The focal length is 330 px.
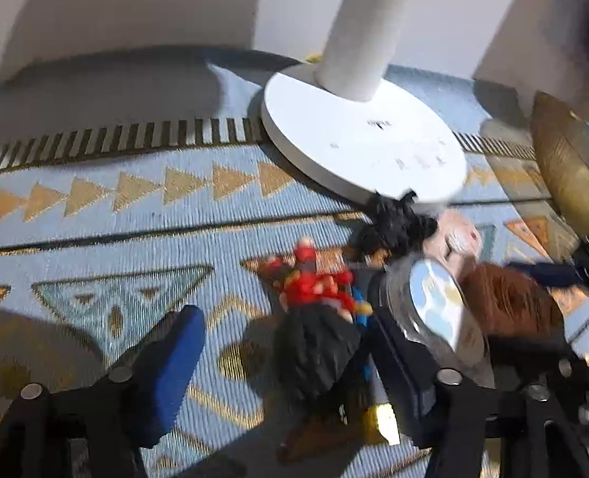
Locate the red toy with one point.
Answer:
(314,285)

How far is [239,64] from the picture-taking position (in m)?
0.242

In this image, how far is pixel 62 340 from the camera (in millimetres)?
102

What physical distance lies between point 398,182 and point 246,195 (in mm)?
87

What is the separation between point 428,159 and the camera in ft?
0.666

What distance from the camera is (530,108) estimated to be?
0.370m

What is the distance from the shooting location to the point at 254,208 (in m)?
0.164

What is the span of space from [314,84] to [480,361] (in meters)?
0.208

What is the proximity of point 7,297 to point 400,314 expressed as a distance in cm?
17.1

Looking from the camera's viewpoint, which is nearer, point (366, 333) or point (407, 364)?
point (407, 364)

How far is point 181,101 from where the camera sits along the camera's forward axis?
0.657 ft

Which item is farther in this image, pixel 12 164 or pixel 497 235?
pixel 497 235

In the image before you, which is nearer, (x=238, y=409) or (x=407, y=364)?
(x=407, y=364)

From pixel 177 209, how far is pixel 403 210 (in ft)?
0.378

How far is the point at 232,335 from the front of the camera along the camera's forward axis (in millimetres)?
124

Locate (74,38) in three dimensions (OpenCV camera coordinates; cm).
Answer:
(-17.5, -15.9, 17.7)

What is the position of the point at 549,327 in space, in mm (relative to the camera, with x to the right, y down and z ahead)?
(144, 51, 136)

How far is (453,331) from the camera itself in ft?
0.410
